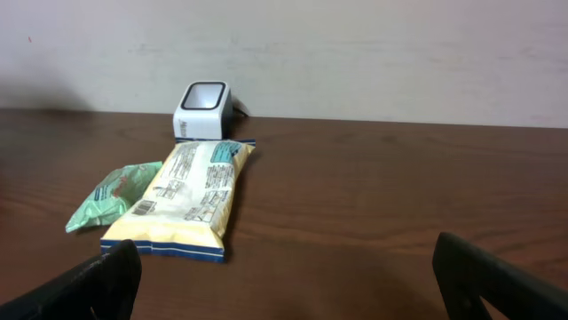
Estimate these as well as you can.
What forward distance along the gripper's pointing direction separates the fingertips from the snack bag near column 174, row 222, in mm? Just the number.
169
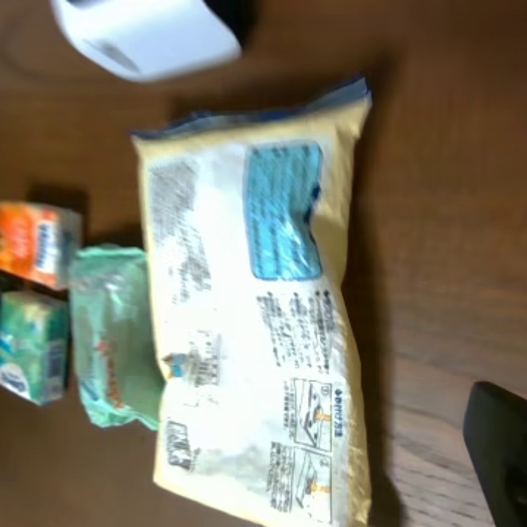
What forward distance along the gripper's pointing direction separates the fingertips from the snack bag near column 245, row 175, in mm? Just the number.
140
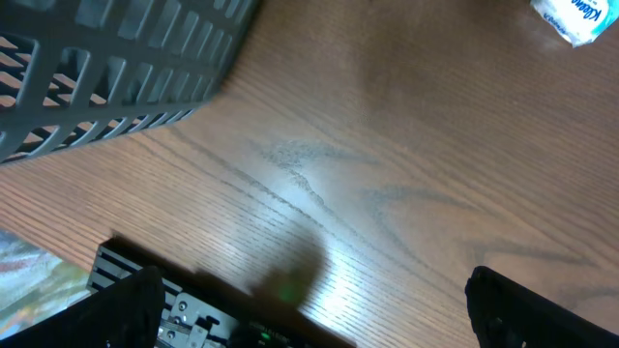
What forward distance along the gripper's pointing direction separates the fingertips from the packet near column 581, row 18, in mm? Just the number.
189
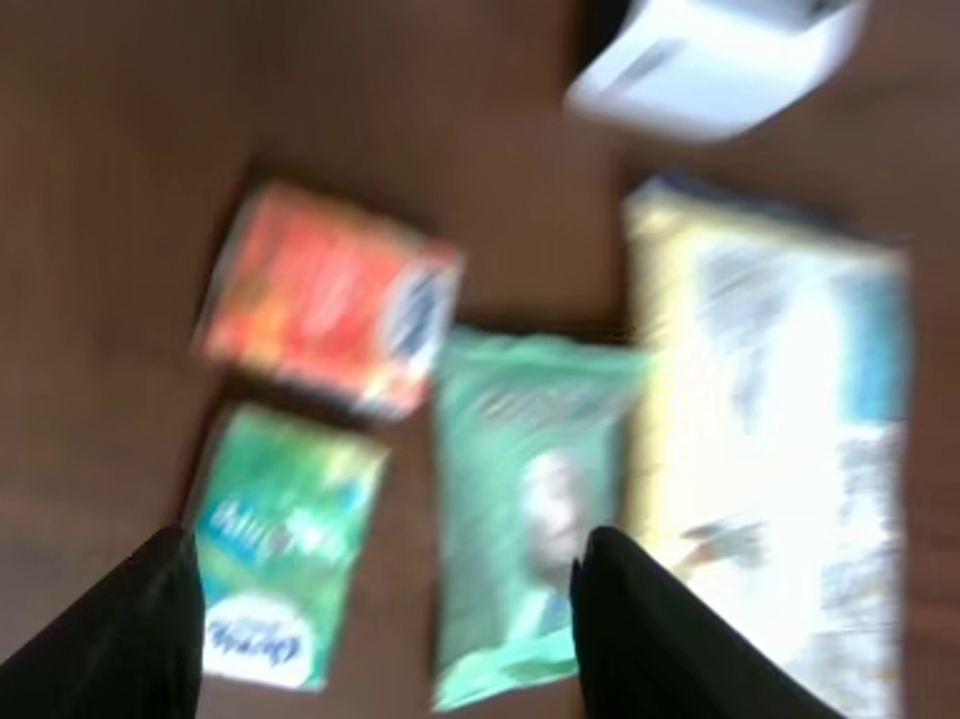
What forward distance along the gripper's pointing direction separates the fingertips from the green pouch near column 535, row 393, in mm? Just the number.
162
